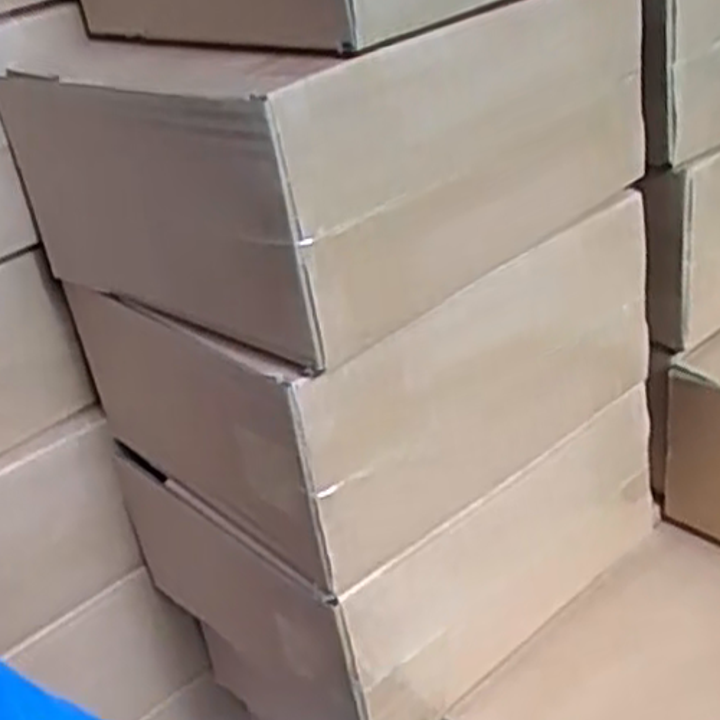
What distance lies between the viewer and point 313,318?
42.7cm

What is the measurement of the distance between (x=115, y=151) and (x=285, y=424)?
16.7cm

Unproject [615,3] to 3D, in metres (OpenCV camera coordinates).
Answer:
(0.128, -0.179, 0.506)

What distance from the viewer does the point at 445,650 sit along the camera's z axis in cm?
57.6

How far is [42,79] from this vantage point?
0.51m

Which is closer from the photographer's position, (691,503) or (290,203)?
(290,203)

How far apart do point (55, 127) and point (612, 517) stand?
411 millimetres

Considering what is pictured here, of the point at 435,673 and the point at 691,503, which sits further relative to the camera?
the point at 691,503

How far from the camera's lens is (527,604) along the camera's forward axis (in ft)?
2.04

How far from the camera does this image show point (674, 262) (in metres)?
0.61

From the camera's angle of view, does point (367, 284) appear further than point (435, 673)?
No

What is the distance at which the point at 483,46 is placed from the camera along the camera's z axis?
441 mm

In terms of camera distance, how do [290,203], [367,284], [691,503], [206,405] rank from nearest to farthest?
[290,203]
[367,284]
[206,405]
[691,503]

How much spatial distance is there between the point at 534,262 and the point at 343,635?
21.5 cm

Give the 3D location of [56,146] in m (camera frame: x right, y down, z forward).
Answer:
(-0.166, -0.117, 0.547)

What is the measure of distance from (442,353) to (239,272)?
0.359 feet

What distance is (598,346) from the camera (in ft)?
1.90

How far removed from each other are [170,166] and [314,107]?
0.10 m

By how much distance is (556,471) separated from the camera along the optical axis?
594 millimetres

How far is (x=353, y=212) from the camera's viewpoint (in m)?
0.42

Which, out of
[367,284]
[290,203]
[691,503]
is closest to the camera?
[290,203]

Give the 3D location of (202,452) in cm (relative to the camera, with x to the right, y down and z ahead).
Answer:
(-8.9, 5.2, 57.3)

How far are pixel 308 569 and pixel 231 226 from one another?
0.605 ft
